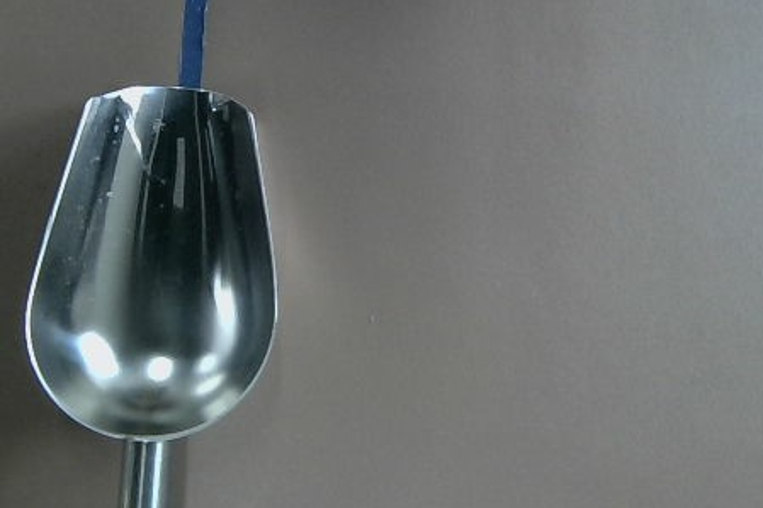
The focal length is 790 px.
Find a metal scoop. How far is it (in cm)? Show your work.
Location: (153, 289)
Edges: (25, 319), (254, 380)
Size in pixels = sqrt((254 - 25)^2 + (380 - 319)^2) = 237 px
Actual size: about 9.4 cm
Depth = focal length * actual size / size in pixels = 790 * 9.4 / 237 = 31.3 cm
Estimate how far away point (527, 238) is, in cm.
35.9
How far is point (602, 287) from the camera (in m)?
0.359
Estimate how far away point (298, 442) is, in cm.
35.5
